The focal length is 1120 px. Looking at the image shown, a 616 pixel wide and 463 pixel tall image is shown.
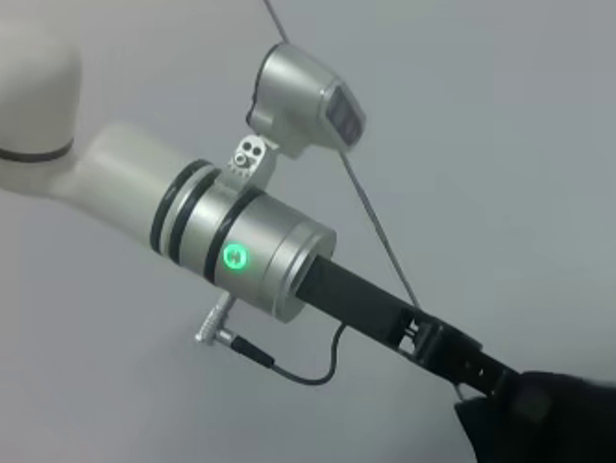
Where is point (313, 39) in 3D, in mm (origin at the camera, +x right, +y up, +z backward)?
(5, 147, -880)

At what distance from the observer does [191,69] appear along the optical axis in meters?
0.861

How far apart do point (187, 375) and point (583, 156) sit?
0.368 meters

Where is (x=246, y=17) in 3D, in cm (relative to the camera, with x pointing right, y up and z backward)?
(-4.5, 16.0, -86.8)

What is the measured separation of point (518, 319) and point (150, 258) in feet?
0.995

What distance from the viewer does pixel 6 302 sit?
838mm

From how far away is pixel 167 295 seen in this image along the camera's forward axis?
86.2cm

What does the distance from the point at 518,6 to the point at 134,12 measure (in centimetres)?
30.2

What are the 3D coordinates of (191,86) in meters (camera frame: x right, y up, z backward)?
(-0.087, 0.108, -0.861)

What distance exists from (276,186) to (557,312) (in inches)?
10.12

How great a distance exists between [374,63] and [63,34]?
0.233 m

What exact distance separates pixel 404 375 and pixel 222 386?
14.7cm

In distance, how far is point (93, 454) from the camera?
851mm

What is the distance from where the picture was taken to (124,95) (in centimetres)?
85.1

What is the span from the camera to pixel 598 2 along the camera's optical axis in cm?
91.9

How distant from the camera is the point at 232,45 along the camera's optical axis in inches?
34.11

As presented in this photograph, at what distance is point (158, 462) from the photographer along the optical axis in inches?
33.87

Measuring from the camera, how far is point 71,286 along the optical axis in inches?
33.31
